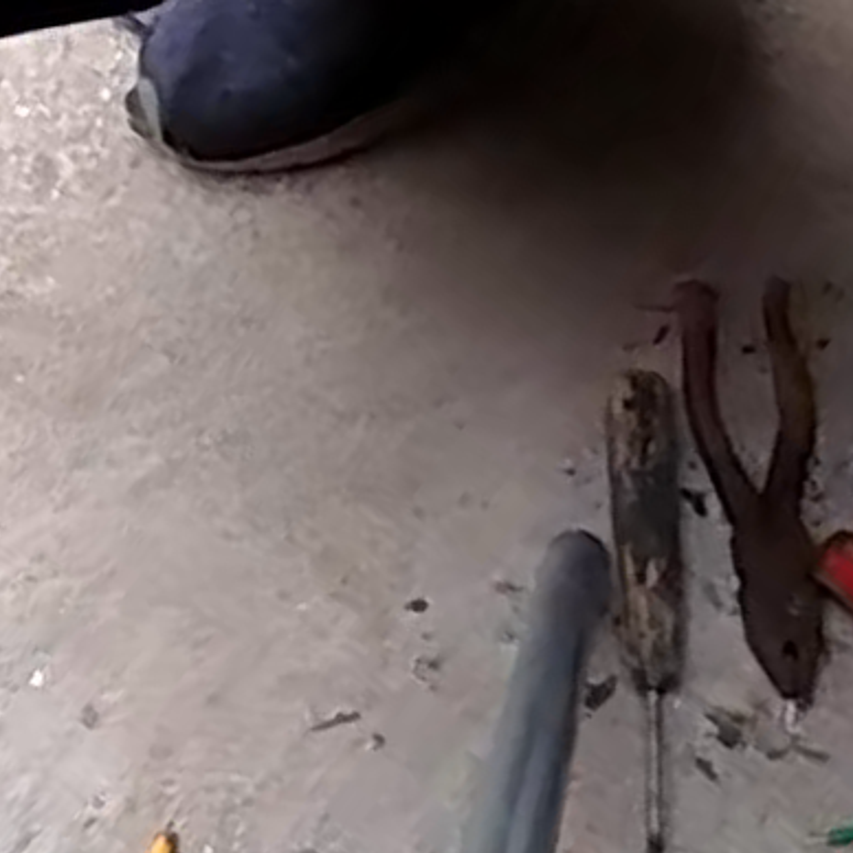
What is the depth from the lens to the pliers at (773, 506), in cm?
60.1
